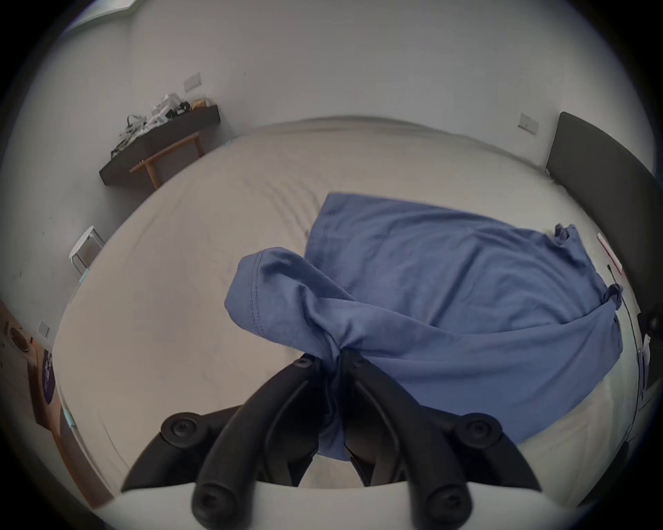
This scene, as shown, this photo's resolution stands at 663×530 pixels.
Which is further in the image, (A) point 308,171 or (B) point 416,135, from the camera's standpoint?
(B) point 416,135

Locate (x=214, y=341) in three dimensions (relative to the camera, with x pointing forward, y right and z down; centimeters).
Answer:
(16.7, -11.9, 7.7)

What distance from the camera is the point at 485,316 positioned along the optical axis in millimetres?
157

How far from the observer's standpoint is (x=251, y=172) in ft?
1.427

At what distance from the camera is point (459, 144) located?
642 millimetres

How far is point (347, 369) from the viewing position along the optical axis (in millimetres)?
84

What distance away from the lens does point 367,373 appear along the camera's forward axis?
0.258 ft

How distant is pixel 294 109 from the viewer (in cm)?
90.2

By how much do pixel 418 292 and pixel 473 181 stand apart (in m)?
0.405

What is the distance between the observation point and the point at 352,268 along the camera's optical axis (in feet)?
0.713

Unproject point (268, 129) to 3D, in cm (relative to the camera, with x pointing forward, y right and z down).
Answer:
(86.1, -34.1, -74.2)

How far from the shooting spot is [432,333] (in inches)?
5.41

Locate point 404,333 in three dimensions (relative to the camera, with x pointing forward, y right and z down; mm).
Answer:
(130, 52, 49)

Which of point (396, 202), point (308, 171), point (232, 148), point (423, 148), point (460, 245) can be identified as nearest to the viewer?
point (460, 245)

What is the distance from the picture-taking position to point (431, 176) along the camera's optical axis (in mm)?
382

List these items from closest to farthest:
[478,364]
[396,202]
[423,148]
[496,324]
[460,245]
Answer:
[478,364] → [496,324] → [460,245] → [396,202] → [423,148]

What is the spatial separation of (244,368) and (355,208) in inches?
10.19

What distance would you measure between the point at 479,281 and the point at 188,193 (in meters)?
0.640

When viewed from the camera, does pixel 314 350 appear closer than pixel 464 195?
Yes

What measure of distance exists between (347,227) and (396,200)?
4.41 inches

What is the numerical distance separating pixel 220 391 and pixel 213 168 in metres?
0.643

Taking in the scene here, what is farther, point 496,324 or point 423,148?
point 423,148

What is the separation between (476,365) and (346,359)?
0.123 m
